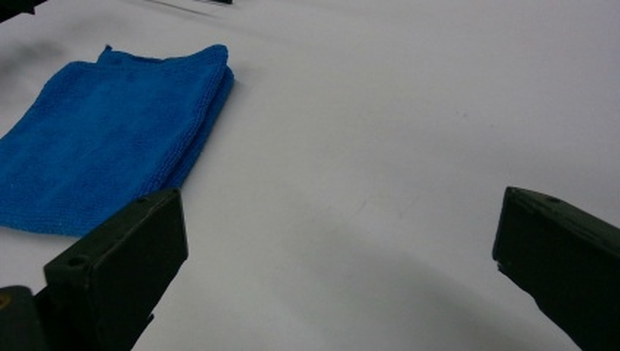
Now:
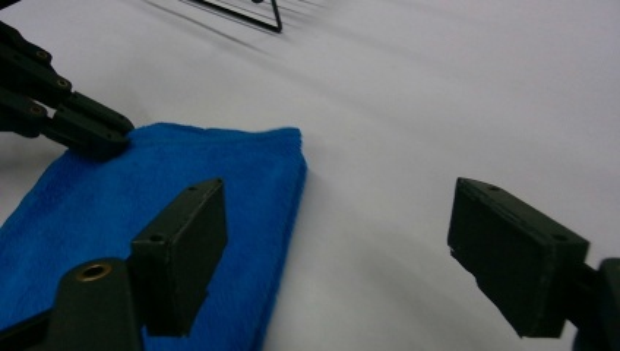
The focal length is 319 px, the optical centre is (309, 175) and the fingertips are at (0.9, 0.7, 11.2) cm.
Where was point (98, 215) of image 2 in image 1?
[81, 117]
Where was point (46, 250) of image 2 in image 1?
[41, 139]
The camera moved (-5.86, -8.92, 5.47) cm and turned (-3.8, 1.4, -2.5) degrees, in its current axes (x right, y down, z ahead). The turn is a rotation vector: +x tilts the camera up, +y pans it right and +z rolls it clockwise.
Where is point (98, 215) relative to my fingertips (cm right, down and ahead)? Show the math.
Same point in image 1: (81, 117)
Lens distortion: small
With the camera's turn undone = (81, 117) rotated by (3.8, -1.4, 2.5) degrees = (69, 83)
Parallax in y = 83 − 215 = -132 px
Pixels from centre = 83 − 175 = -92 px
Depth = (focal length × move down − pixels from centre × move ahead) / parallax = (319 × (-8.92) − (-92) × 5.47) / (-132) = (-2845.48 − (-503.24)) / (-132) = -2342.24 / (-132) = 17.7 cm
Right of the camera = (x − centre x) × depth / focal length = (98 − 309) × 17.7 / 319 = -11.7 cm
Down from the camera = (y − centre y) × depth / focal length = (215 − 175) × 17.7 / 319 = 2.2 cm
From the fingertips = (right, down, depth) − fingertips = (-11.7, 2.2, 17.7) − (0.9, 0.7, 11.2) = (-12.6, 1.5, 6.5) cm
Between the fingers? no
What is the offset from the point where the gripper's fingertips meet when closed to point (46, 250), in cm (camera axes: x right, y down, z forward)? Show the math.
Same point in image 1: (41, 139)
Lens distortion: small
With the camera's turn undone = (41, 139) rotated by (3.8, -1.4, 2.5) degrees = (27, 104)
Parallax in y = 104 − 250 = -146 px
Pixels from centre = 104 − 175 = -71 px
Depth = (focal length × move down − pixels from centre × move ahead) / parallax = (319 × (-8.92) − (-71) × 5.47) / (-146) = (-2845.48 − (-388.37)) / (-146) = -2457.11 / (-146) = 16.8 cm
Right of the camera ≈ -14.0 cm
Down from the camera ≈ 4.0 cm
From the fingertips = (right, down, depth) − fingertips = (-14.0, 4.0, 16.8) − (0.9, 0.7, 11.2) = (-14.9, 3.3, 5.6) cm
Between the fingers? no
